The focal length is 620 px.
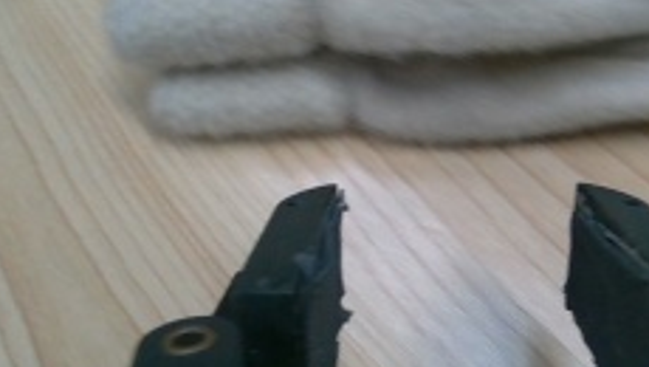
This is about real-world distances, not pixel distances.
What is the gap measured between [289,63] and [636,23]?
8.2 centimetres

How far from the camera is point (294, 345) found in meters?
0.073

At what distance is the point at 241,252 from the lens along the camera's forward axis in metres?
0.145

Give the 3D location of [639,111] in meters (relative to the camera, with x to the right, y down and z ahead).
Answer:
(0.076, -0.018, 0.140)

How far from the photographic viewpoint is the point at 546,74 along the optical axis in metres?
0.141

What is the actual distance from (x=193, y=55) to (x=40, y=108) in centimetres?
5.7

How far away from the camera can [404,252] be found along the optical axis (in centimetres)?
13.7

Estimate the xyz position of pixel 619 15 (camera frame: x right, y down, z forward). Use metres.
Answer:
(0.066, -0.038, 0.130)

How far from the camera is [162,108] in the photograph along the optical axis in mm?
163

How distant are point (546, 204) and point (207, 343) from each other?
0.312 feet

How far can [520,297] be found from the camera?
5.00 inches

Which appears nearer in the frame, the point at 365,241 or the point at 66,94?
the point at 365,241

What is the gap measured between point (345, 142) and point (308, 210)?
0.216 feet

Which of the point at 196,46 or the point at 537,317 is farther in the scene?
the point at 196,46

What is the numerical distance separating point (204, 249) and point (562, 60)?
95mm

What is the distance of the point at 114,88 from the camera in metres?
0.183

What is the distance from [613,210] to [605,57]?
0.228 feet

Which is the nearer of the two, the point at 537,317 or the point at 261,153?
the point at 537,317

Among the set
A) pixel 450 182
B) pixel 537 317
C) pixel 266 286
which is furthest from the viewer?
pixel 450 182

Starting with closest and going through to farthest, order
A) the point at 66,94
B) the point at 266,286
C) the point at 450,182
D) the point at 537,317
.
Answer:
the point at 266,286 → the point at 537,317 → the point at 450,182 → the point at 66,94

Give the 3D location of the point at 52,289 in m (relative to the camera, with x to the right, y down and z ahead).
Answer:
(-0.062, 0.024, 0.149)

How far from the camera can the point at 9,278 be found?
153 mm

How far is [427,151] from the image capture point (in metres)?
0.152
